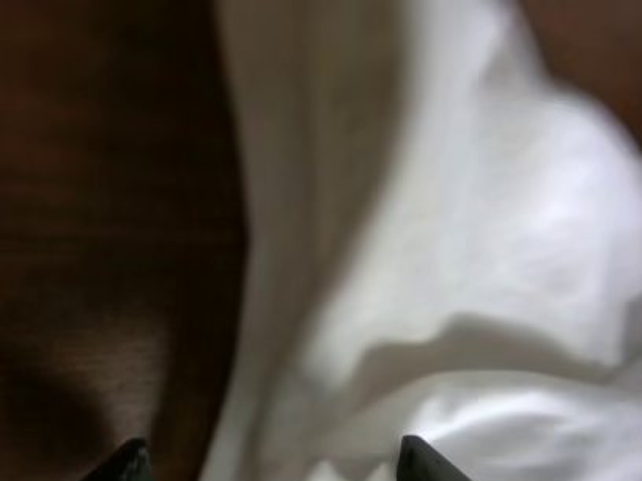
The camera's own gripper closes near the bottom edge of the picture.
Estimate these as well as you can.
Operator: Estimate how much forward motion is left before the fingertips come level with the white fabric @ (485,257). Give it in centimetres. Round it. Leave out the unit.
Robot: 7
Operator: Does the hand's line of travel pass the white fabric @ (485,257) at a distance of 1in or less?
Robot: no
